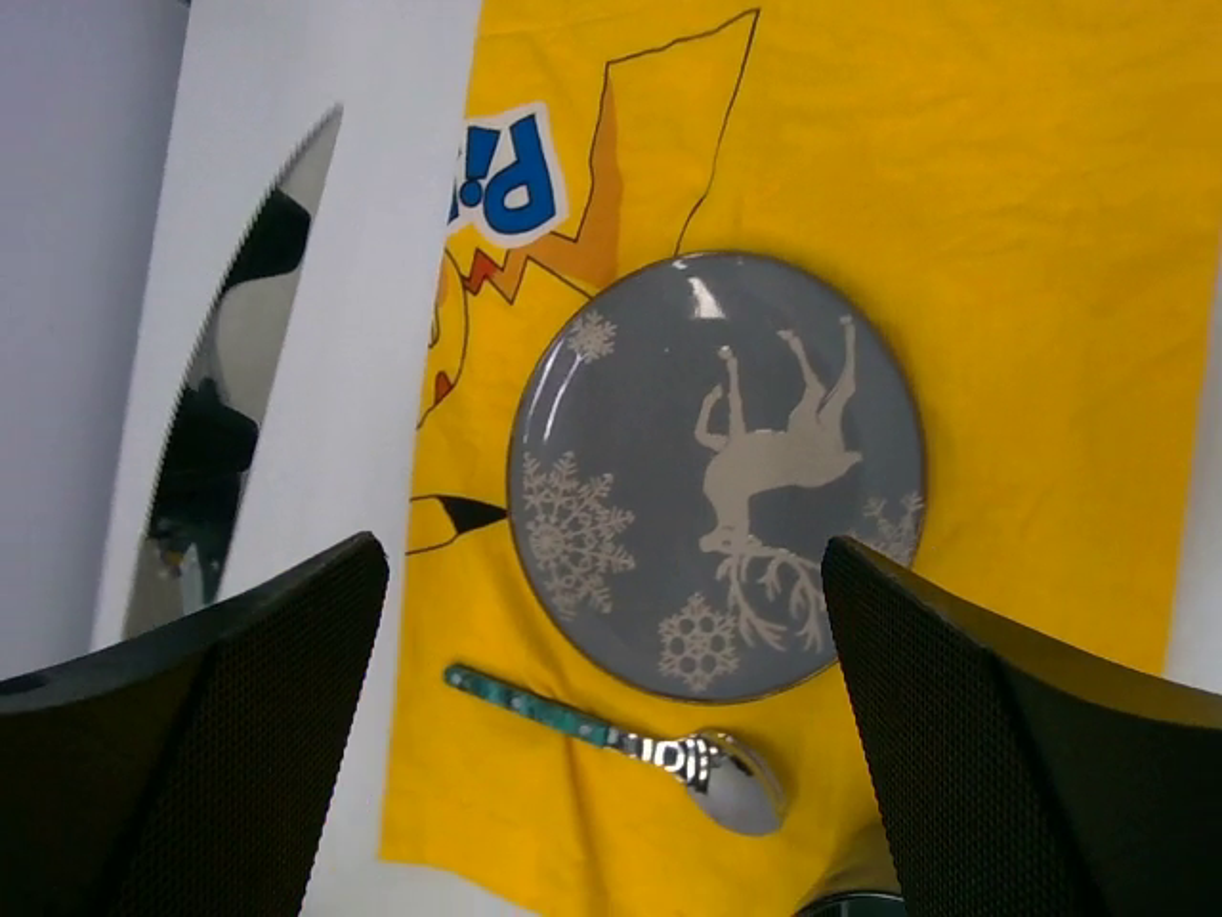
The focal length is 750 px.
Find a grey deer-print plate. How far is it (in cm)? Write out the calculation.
Pixel: (715, 421)
Edge pixels: (581, 649), (845, 298)
Apparent size = sqrt((845 - 581)**2 + (649 - 298)**2) = 439 px
True size ~ 20.9 cm
Depth = focal length * true size / apparent size = 750 * 20.9 / 439 = 35.7 cm
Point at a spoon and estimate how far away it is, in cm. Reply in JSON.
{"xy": [722, 774], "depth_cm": 33.6}
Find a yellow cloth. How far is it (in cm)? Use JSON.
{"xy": [995, 170], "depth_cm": 31.2}
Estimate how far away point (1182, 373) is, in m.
0.271
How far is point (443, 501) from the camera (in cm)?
44.2
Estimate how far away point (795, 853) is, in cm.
33.4
